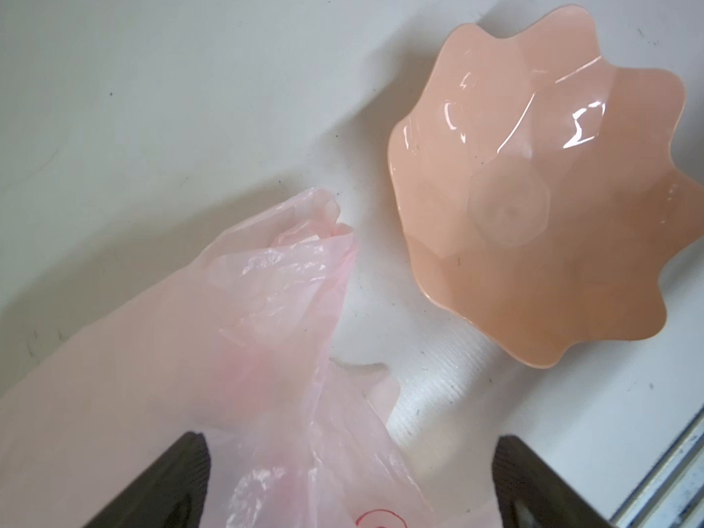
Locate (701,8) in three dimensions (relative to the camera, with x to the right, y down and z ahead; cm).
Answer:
(35.6, -24.5, 34.0)

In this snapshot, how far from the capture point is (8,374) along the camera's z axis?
270 millimetres

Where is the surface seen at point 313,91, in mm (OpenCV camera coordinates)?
(-35, -147, 303)

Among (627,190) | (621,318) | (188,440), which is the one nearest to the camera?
(188,440)

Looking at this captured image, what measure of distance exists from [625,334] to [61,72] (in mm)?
505

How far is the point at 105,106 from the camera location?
29.0 centimetres

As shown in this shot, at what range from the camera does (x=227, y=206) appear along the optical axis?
292mm

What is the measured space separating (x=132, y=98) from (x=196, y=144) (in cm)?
6.7

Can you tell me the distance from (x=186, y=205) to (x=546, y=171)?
33.0cm

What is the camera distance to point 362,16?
0.311 metres

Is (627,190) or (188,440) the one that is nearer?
(188,440)

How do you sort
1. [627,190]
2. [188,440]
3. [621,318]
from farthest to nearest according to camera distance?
[627,190] → [621,318] → [188,440]

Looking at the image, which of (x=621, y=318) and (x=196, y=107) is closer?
(x=621, y=318)

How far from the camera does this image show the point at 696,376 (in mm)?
314

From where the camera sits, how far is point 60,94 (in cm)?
28.8

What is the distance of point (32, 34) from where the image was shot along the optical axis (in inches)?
11.41

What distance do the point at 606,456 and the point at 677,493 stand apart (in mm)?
74

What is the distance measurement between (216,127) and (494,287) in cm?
27.9

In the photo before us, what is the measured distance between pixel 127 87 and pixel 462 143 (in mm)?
300

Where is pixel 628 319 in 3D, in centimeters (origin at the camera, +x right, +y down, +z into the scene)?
(21.4, 4.0, 25.7)

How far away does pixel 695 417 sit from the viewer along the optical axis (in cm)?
31.2

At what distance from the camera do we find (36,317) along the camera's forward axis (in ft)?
0.902
